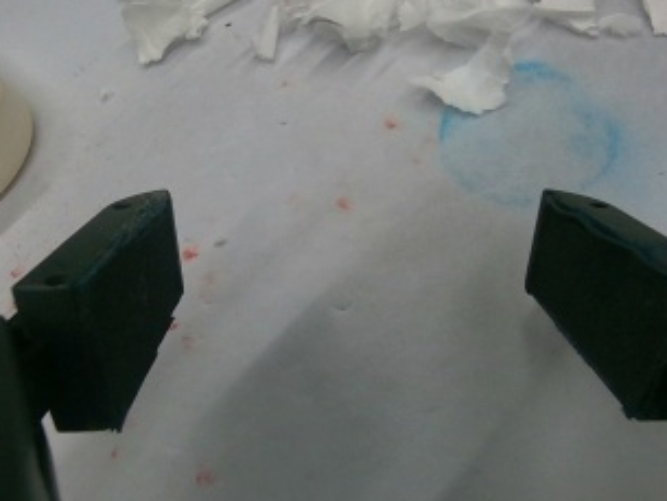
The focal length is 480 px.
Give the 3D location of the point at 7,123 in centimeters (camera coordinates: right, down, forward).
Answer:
(-11.0, -4.3, 15.8)

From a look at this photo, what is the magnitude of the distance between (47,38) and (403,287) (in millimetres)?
194

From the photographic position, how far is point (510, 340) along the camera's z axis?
10.5 cm

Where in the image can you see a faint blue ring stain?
[534,136]

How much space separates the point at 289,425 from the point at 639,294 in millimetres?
74

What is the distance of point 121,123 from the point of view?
166mm

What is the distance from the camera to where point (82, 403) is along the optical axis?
0.07 metres

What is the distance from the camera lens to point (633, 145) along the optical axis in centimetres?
11.9

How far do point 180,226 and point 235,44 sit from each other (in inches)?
2.97

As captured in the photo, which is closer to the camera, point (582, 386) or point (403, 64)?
point (582, 386)

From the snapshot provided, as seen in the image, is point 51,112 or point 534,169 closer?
point 534,169

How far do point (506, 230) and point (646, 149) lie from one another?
0.04 metres

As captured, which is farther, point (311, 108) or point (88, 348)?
point (311, 108)

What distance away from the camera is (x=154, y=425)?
4.48 inches

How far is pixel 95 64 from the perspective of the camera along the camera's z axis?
186 millimetres

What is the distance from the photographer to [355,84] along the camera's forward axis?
0.490ft

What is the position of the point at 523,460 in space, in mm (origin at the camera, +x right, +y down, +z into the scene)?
(38, 42, 94)

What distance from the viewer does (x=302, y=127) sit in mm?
146
